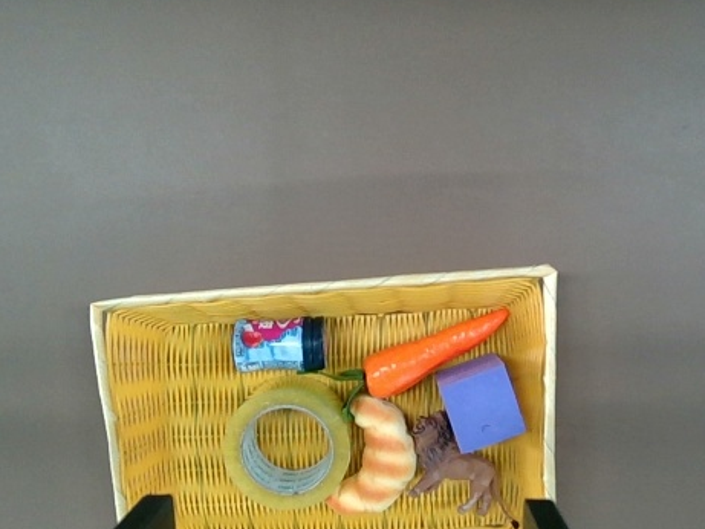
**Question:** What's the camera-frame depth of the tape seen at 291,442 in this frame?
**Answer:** 56.8 centimeters

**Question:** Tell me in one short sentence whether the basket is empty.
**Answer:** No, there are several objects in the basket.

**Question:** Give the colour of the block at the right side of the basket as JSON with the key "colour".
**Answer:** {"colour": "purple"}

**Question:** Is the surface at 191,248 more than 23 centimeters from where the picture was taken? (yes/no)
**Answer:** yes

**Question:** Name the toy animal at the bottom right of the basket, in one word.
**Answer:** Lion

